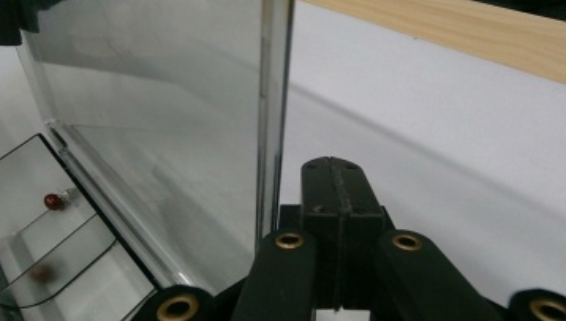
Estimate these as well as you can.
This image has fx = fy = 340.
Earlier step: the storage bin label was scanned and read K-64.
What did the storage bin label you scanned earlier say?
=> The storage bin label read K-64.
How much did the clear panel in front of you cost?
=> I can't tell what the clear panel cost from this photo.
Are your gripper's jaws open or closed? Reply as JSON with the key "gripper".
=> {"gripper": "closed"}
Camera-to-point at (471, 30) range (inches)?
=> Around 10.9in.
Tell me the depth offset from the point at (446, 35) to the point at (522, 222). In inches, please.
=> Around -5.0in.
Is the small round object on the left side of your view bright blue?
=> No, the small round object on the left is reddish-brown, not bright blue.
